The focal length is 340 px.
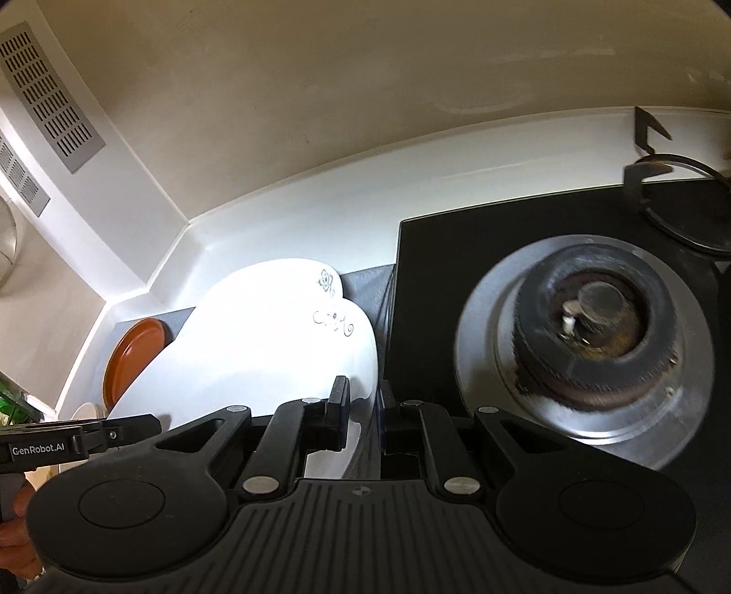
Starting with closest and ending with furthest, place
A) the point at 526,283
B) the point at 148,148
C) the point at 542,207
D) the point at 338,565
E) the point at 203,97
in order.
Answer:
the point at 338,565 → the point at 526,283 → the point at 542,207 → the point at 203,97 → the point at 148,148

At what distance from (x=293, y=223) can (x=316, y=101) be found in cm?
17.8

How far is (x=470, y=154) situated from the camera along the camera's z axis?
1.181ft

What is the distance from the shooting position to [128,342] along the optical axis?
0.428 m

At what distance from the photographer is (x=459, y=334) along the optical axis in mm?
250

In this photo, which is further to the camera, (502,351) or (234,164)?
(234,164)

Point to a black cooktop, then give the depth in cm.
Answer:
(434, 273), 29.9 cm

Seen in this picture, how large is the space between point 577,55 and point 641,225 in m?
0.205

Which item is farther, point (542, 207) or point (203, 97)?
point (203, 97)

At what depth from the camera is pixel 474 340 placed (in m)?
0.240

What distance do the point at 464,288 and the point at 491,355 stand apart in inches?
2.76

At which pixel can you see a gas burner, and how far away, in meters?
[589, 338], 0.174 meters

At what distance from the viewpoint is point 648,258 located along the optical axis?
20.8 centimetres

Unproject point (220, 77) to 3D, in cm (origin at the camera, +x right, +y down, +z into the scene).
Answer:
(-17.5, -28.1, 32.2)

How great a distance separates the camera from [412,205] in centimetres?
37.9

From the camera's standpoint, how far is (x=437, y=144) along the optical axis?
1.185 feet

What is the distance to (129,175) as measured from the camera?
40.6 cm

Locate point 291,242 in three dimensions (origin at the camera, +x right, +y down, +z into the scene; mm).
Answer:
(-94, -84, 434)

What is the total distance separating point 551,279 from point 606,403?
9.0cm
